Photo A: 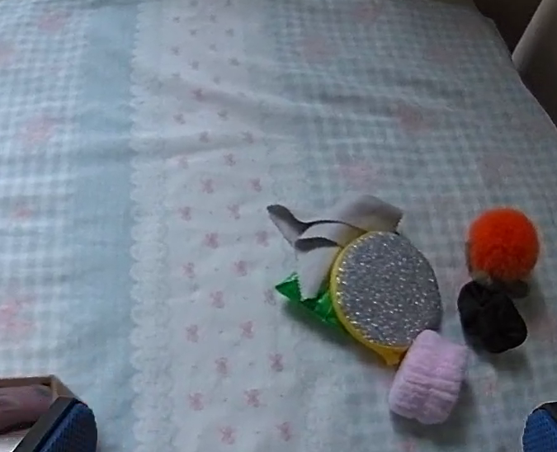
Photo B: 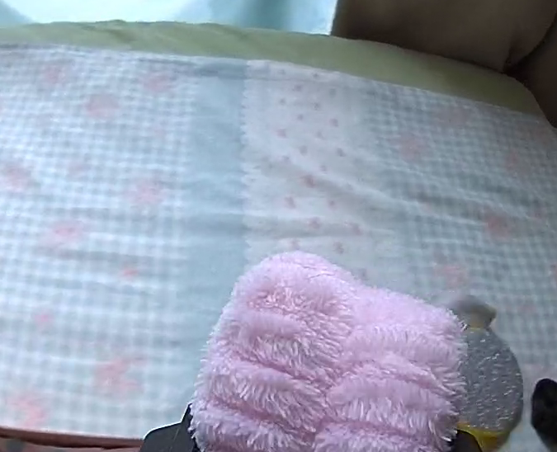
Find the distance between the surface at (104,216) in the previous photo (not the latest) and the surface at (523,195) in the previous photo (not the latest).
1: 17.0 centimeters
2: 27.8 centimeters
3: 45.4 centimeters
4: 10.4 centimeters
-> 3
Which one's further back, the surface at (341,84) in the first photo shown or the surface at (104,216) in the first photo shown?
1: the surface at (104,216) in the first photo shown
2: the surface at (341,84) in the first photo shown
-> 2
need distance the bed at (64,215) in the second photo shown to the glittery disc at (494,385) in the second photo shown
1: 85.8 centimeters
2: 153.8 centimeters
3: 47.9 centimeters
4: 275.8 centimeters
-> 3
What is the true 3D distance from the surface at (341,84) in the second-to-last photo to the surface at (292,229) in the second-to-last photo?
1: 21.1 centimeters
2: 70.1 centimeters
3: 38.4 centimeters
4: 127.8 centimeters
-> 1
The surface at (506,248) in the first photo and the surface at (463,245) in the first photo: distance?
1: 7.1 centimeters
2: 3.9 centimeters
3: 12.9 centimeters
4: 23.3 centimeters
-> 1
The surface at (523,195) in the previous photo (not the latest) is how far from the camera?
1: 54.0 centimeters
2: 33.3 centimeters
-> 1
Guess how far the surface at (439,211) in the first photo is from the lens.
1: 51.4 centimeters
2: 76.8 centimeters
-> 1
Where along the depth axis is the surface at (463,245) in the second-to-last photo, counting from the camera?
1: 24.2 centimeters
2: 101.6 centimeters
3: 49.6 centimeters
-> 3
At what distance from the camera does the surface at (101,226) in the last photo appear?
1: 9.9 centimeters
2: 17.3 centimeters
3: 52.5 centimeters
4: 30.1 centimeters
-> 3
